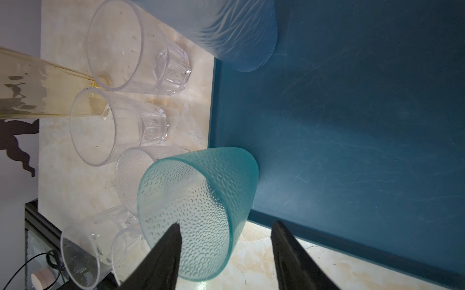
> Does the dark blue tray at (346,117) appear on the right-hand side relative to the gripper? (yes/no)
yes
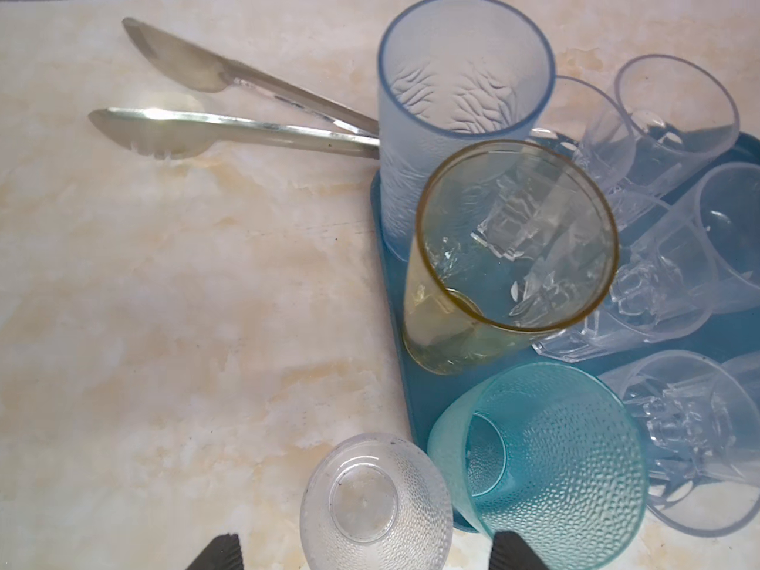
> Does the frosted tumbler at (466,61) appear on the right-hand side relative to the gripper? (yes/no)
yes
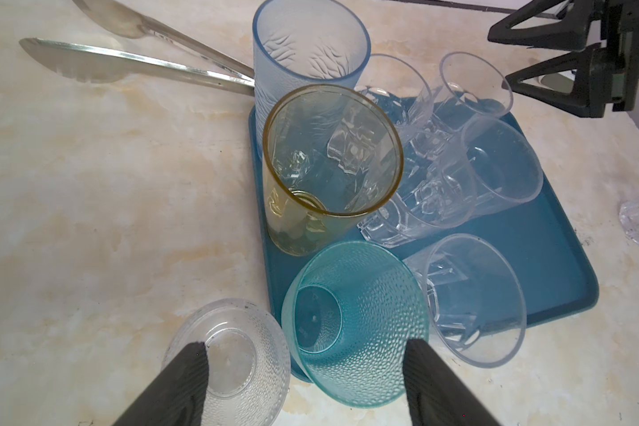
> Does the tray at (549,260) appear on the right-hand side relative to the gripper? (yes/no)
yes
